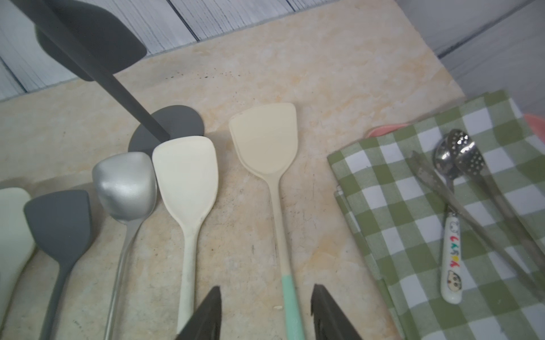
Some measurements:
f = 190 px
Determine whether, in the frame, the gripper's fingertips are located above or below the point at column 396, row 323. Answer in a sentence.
The gripper's fingertips appear above the point at column 396, row 323 in the frame.
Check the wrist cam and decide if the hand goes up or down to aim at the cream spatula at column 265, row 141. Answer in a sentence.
Shift up, then it points at the cream spatula at column 265, row 141.
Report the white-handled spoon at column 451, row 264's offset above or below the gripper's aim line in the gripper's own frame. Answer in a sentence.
For the arm to point straight at the white-handled spoon at column 451, row 264, its up/down shift in the gripper frame is 7 cm down.
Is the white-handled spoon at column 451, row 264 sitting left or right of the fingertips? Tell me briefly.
Looks like right.
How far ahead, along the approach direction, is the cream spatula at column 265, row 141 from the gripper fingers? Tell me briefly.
Roughly 21 cm ahead of the tips.
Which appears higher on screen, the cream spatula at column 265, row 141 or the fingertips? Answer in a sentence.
In the photo, the cream spatula at column 265, row 141 appears higher than the fingertips.
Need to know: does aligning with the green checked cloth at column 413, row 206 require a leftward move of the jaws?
Nope
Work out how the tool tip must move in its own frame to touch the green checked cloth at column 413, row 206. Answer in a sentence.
In the gripper's frame, the offset from the fingertips to the green checked cloth at column 413, row 206 is 16 cm right, 3 cm down and 12 cm forward.
